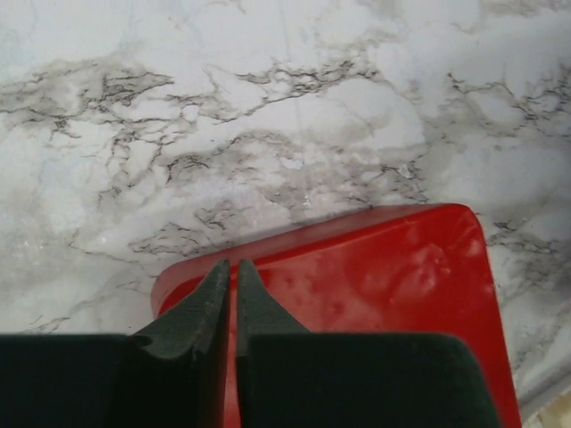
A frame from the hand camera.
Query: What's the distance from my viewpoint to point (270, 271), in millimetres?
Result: 177
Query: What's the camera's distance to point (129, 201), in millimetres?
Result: 215
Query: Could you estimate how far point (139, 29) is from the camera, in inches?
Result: 8.6
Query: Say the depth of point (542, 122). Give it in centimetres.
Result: 33.4
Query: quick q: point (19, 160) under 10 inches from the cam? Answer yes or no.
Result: yes
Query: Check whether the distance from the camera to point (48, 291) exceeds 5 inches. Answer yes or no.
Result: yes
